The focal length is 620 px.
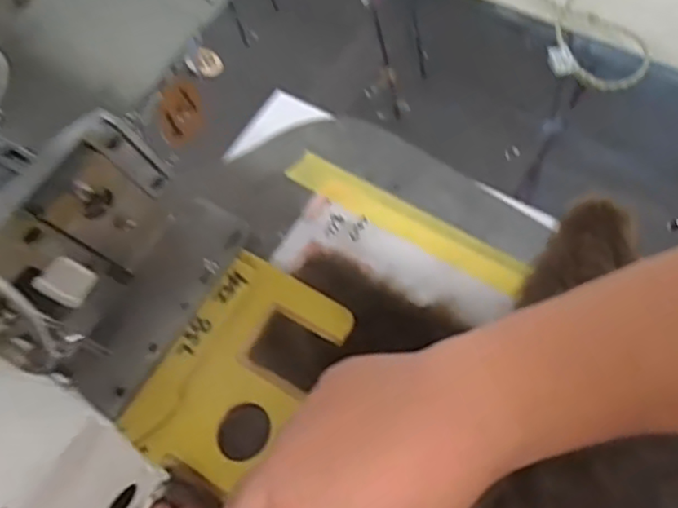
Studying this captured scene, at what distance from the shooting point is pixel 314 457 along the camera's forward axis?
0.916 feet

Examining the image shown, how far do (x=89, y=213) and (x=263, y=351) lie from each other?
0.130 metres

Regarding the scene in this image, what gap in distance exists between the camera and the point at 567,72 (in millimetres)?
437

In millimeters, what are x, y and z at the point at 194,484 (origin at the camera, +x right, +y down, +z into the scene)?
(-76, 127, 373)

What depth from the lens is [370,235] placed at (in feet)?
1.397

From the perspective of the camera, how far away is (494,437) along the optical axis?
258 mm

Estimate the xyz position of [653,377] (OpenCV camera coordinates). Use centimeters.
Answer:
(14.2, 5.6, 26.4)

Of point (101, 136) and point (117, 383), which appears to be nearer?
point (101, 136)

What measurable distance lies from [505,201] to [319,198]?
0.131 metres

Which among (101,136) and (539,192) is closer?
(101,136)

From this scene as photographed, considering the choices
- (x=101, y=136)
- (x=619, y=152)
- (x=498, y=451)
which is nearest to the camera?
(x=498, y=451)

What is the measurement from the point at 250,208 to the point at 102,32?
23.3 cm

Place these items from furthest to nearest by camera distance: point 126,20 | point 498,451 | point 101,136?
point 126,20 > point 101,136 > point 498,451

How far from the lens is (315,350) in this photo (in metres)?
0.395

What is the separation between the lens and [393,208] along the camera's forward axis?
428 millimetres

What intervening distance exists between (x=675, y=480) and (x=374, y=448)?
18.3 cm

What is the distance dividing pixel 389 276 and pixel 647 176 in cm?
19.0

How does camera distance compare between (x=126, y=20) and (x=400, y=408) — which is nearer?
(x=400, y=408)

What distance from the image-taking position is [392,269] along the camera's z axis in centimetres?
41.1

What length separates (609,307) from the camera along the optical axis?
10.57 inches

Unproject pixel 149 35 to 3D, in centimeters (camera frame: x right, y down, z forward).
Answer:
(-15.8, -18.9, 54.4)

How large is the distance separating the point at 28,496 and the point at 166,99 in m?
0.357

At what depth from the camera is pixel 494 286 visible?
1.272 ft
